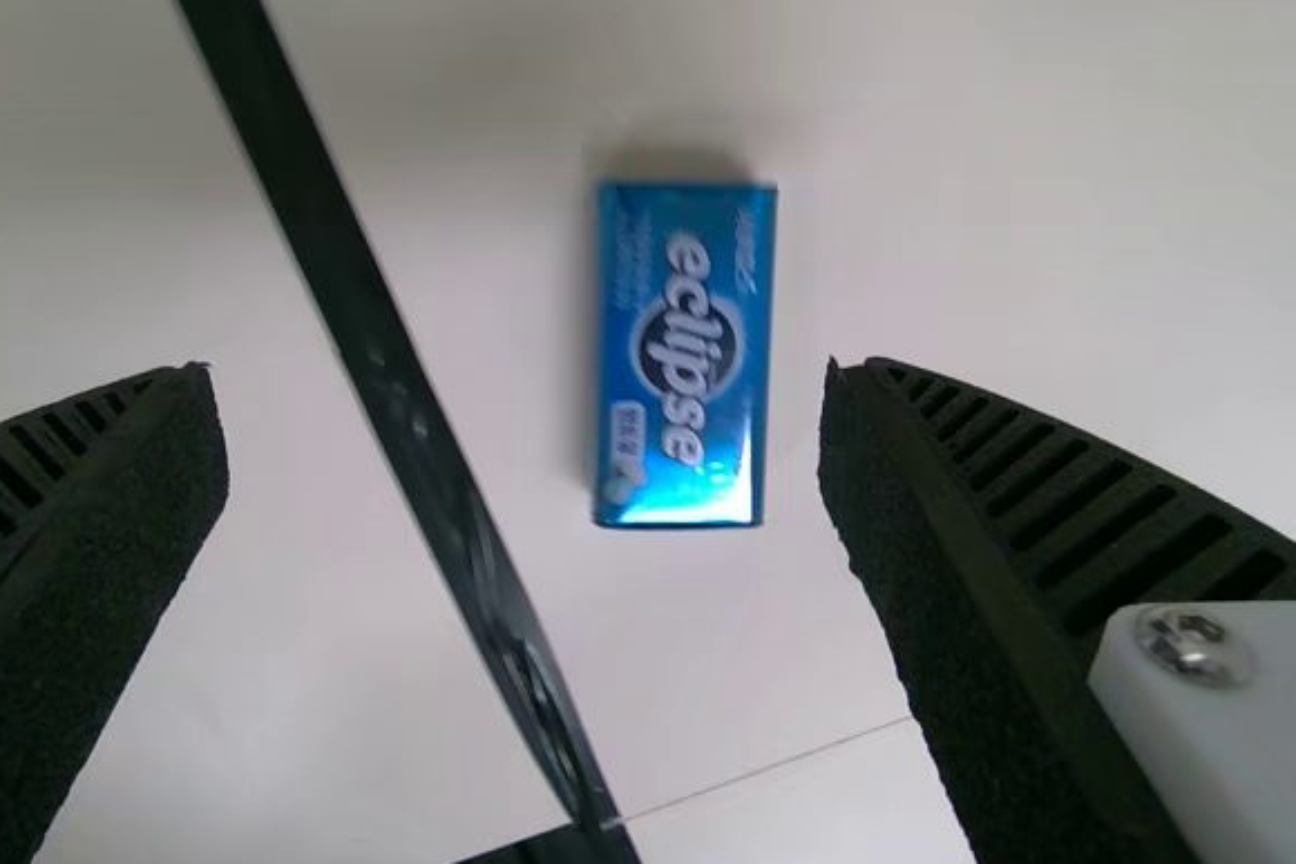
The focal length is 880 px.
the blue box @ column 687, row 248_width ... 1.4 inches
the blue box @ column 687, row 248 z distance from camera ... 7.5 inches
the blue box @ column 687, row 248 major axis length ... 3.0 inches
